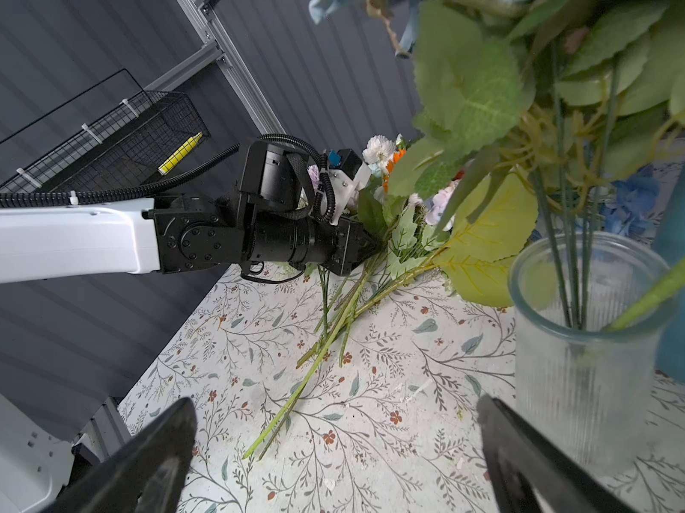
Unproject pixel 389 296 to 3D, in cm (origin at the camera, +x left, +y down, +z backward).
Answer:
(-7.3, 5.8, -45.5)

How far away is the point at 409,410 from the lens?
341 mm

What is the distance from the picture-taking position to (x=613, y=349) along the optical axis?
141mm

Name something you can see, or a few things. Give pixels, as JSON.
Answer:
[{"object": "clear ribbed glass vase", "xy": [585, 368]}]

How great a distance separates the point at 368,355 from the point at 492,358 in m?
0.155

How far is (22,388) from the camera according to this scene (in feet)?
1.748

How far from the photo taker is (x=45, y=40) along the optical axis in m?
0.496

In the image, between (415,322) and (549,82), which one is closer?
(549,82)

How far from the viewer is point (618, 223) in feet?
1.014

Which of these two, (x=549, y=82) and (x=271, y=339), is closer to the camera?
(x=549, y=82)

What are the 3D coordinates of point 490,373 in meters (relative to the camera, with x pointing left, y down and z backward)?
(-0.165, 0.122, -0.325)

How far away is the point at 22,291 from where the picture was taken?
0.516 meters

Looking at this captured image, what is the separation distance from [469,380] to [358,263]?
7.33 inches

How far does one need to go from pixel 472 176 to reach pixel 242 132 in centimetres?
80.0

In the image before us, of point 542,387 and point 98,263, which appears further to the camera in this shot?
point 98,263

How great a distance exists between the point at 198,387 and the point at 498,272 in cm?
52.6

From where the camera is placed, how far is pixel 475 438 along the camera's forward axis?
0.296m

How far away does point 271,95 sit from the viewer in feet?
2.542
